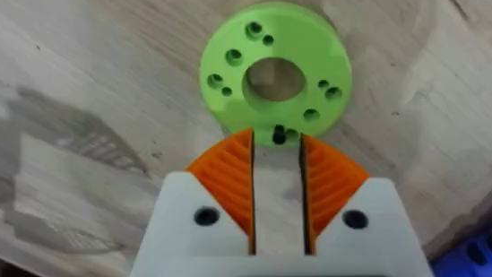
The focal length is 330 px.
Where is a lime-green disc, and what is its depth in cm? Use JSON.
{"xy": [275, 30], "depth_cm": 17.0}
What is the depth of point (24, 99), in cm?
22.9
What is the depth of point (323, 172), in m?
0.17
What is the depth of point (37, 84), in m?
0.22
